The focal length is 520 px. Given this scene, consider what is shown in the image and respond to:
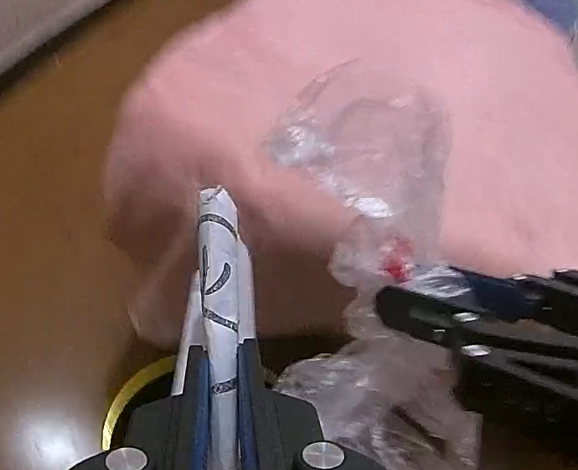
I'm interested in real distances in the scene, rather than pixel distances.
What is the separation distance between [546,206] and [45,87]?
119.3cm

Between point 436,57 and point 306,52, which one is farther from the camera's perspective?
point 436,57

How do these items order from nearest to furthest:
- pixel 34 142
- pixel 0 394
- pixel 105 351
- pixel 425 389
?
pixel 425 389, pixel 0 394, pixel 105 351, pixel 34 142

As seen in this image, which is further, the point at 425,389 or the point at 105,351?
the point at 105,351

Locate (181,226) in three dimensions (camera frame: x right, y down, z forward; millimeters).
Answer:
(-116, -9, 547)

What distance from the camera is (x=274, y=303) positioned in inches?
23.78

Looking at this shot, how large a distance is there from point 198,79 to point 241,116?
0.087 m

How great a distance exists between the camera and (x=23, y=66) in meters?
1.156

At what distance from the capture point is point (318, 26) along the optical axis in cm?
92.7

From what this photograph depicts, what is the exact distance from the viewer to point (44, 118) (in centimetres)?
111.8

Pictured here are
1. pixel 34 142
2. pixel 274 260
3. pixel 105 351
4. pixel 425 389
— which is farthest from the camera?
pixel 34 142

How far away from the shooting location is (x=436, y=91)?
0.920m

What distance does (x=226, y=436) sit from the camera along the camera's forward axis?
0.332 feet

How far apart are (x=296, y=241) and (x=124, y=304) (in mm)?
455

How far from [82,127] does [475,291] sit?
112.5 cm

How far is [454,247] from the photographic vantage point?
0.565 m

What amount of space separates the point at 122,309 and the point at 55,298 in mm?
120

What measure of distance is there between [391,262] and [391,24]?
3.438ft

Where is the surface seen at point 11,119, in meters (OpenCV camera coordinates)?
(-0.653, -0.279, 1.076)

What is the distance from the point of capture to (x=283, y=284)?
1.891 feet

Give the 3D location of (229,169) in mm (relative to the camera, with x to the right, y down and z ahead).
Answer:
(-63, -69, 539)

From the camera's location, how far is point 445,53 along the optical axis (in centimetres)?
111.2

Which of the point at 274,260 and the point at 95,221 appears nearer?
the point at 274,260
